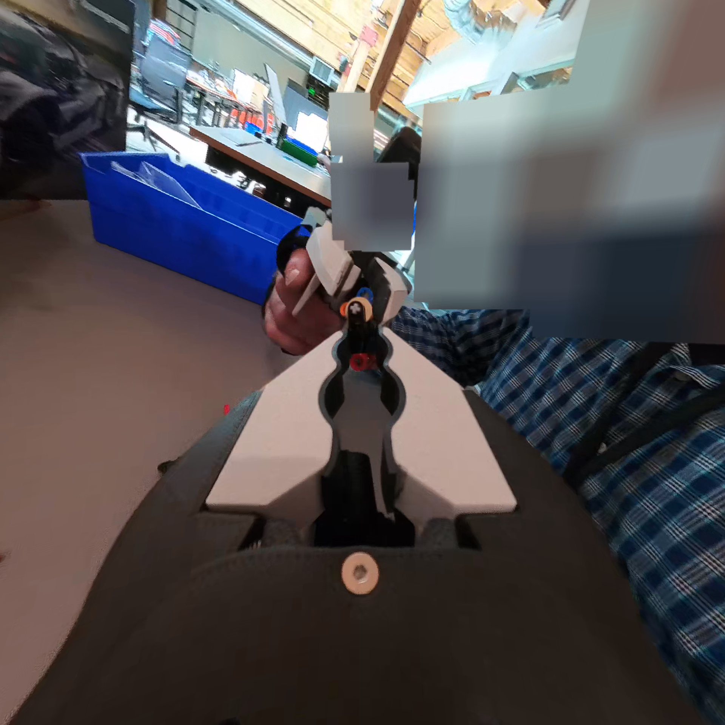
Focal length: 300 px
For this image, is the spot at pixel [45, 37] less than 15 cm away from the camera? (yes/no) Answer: no
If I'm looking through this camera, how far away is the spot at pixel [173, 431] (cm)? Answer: The spot at pixel [173, 431] sits about 25.1 cm away.
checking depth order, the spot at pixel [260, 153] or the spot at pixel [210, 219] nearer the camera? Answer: Should be the spot at pixel [210, 219].
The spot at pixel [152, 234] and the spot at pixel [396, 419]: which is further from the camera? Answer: Looks like the spot at pixel [152, 234].
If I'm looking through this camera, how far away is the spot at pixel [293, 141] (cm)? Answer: The depth is 285.6 cm.
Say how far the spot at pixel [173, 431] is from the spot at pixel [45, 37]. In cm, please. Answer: Approximately 48.1 cm.
